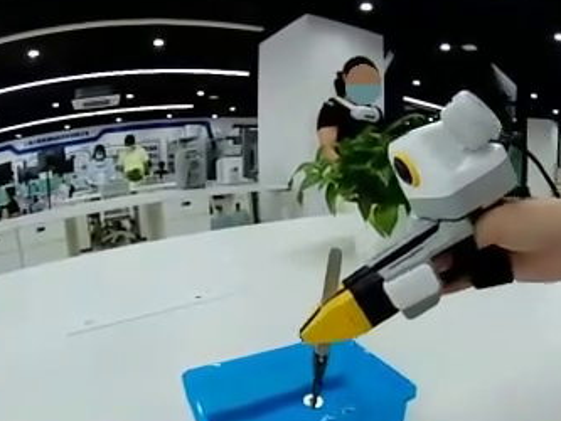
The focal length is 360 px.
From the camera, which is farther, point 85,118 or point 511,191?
point 85,118

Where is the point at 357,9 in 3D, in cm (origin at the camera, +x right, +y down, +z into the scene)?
(70.0, -208.6, 315.0)

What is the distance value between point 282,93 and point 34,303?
3004 millimetres

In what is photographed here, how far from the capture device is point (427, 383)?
316 millimetres

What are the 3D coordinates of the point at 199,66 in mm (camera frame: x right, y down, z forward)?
(-1168, -2069, 4687)

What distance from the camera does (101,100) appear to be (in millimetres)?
4799

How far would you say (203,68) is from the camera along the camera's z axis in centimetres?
472.0

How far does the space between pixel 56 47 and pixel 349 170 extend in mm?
4370

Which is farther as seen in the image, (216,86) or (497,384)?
(216,86)

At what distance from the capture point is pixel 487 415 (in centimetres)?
24.9

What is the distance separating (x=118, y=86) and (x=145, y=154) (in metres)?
1.223

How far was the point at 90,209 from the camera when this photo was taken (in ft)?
8.289

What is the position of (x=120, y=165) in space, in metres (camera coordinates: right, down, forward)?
(-2.329, -0.724, 4.812)

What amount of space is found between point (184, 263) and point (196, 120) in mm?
4881

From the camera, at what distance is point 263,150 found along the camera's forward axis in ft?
11.890

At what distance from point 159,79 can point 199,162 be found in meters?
2.589

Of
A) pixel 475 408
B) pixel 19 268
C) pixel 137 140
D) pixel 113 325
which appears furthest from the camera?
pixel 137 140

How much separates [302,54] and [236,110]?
2.579 m

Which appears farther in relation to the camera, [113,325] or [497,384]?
[113,325]

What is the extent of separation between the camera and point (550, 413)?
0.228m

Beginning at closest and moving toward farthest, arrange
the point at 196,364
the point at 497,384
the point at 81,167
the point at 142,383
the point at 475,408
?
the point at 475,408, the point at 497,384, the point at 142,383, the point at 196,364, the point at 81,167

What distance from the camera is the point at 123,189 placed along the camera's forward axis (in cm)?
418.6

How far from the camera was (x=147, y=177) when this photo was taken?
16.350 feet
